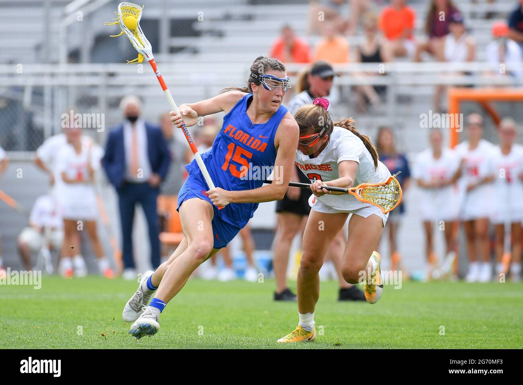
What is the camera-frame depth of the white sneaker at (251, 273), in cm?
1333.6
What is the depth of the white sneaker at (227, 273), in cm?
1377.3
